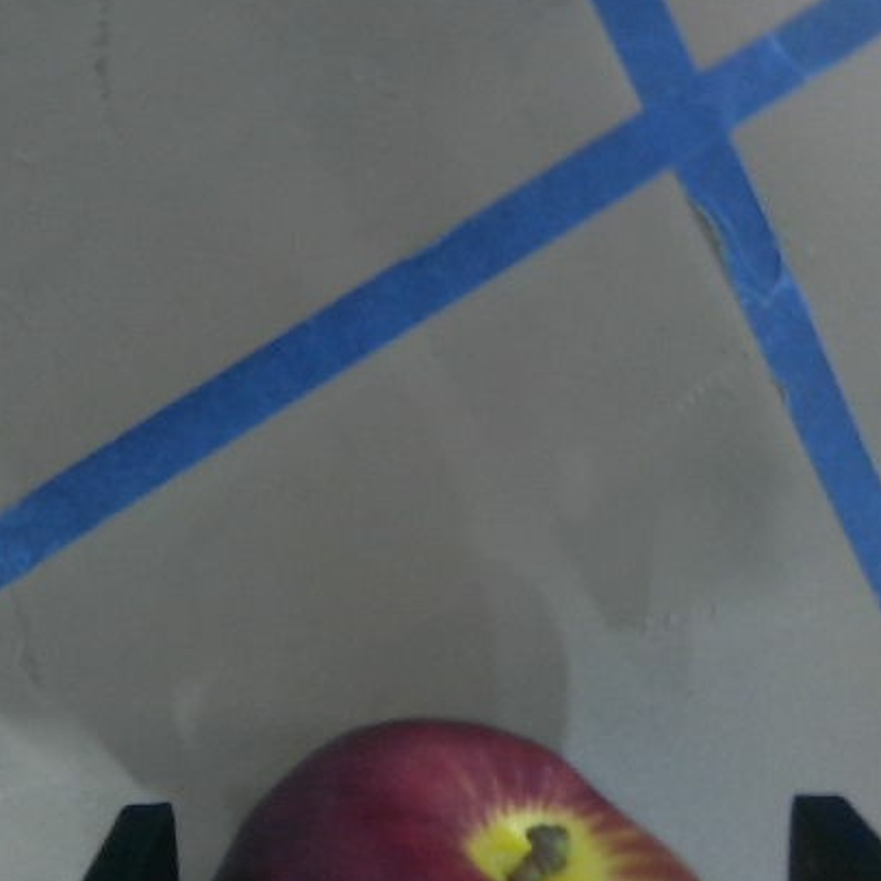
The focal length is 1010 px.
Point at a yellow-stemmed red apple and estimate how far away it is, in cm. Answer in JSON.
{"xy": [428, 849], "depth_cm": 15.2}
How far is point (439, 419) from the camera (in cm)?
16.0
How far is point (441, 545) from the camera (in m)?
0.17
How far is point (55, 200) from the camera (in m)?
0.14
